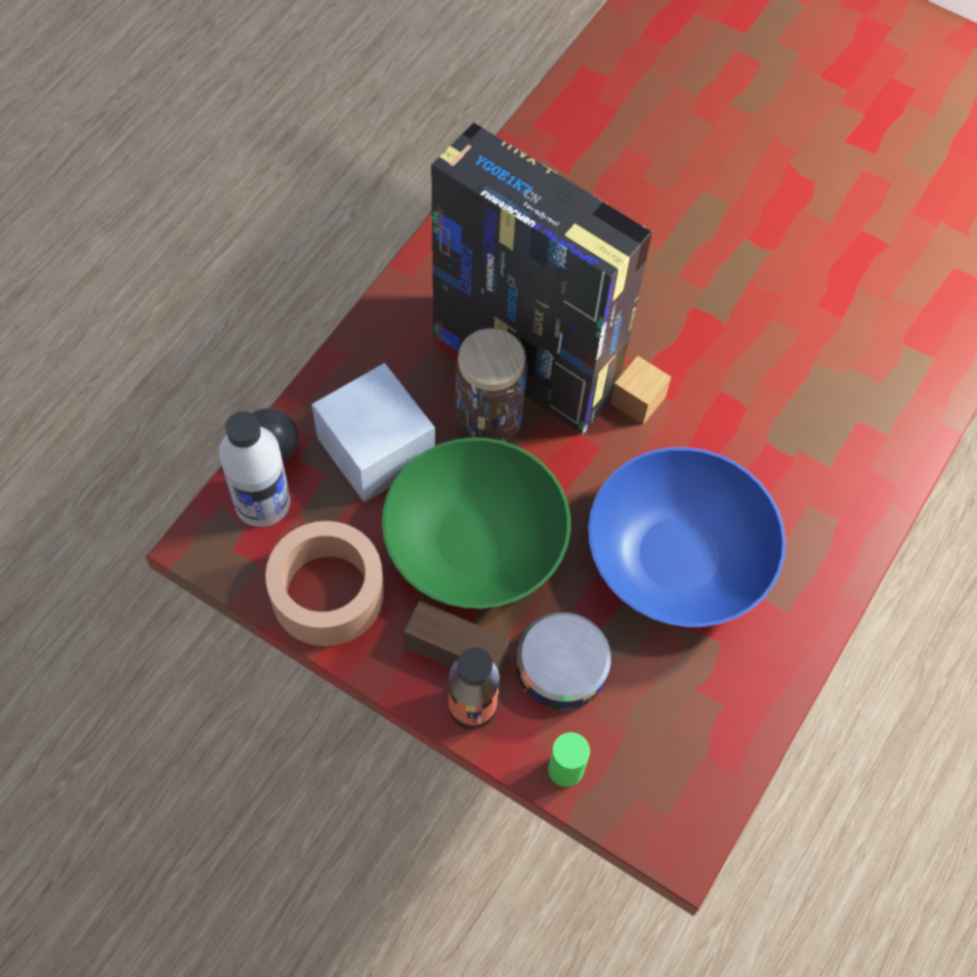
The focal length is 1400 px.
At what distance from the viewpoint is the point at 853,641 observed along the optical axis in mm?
2266

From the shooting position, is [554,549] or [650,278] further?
[650,278]

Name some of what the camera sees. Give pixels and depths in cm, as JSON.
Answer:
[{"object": "bowl", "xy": [687, 536], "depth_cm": 135.4}, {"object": "cube", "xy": [640, 390], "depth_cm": 138.4}]

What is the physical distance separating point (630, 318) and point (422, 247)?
307 mm

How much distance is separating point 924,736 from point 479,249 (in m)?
1.310

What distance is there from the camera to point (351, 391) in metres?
1.341

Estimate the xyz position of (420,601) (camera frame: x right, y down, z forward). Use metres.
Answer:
(-0.062, 0.103, 1.276)

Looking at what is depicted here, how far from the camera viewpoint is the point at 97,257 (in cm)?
256.0

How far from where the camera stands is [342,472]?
137.8 cm

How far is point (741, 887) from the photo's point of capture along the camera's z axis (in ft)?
6.841

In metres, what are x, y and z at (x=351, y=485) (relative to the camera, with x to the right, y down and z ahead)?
(-0.135, -0.003, 1.373)

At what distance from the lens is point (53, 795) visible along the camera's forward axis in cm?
211.8

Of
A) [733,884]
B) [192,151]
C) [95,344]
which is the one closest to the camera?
[733,884]

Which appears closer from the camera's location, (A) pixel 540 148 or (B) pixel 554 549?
(B) pixel 554 549

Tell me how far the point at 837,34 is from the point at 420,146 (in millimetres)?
1180

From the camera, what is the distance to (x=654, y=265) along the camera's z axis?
4.926 feet

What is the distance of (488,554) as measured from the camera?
134.0 centimetres

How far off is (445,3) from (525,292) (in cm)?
179.6
